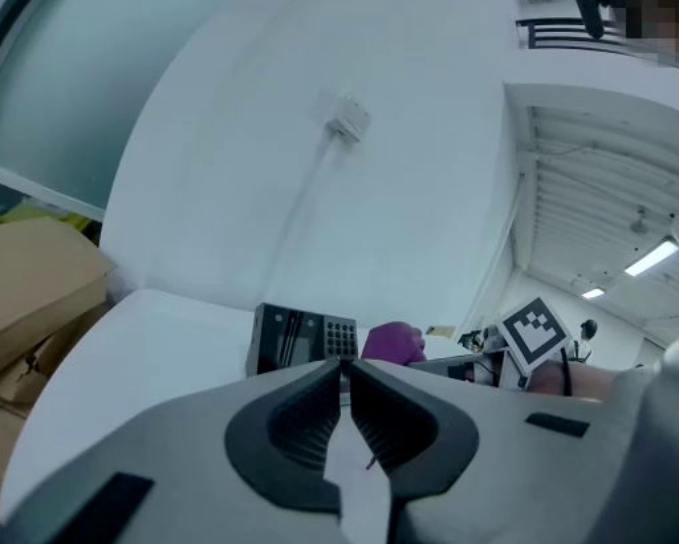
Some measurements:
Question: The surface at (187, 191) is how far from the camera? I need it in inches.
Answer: 11.7 in

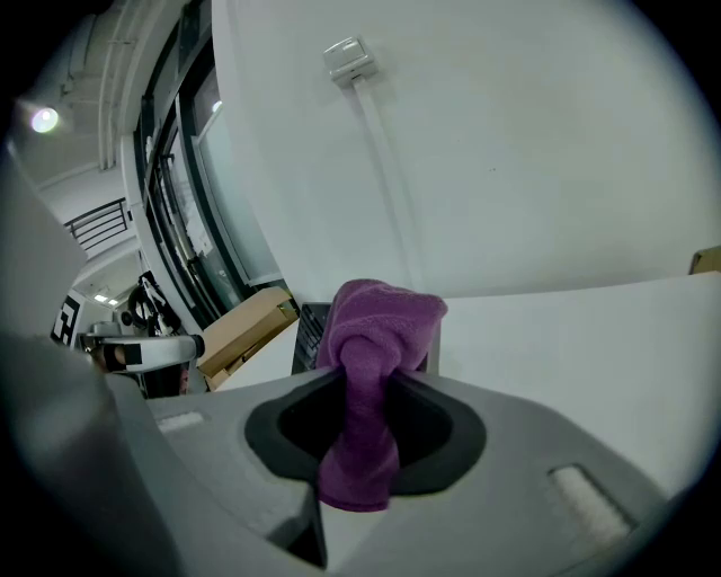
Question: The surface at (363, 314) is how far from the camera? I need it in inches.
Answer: 4.0 in

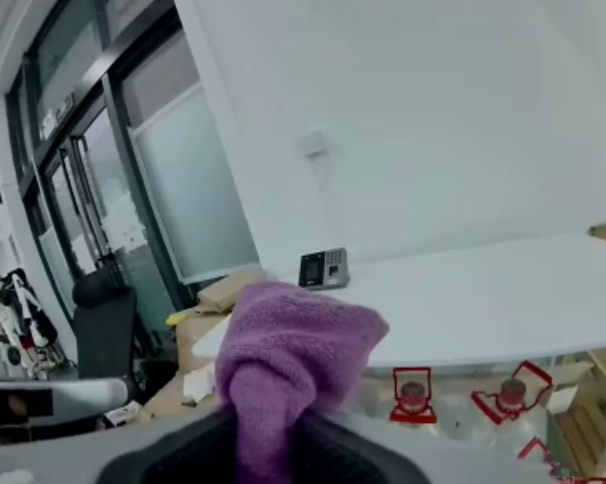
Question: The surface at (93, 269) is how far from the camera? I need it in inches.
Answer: 76.6 in

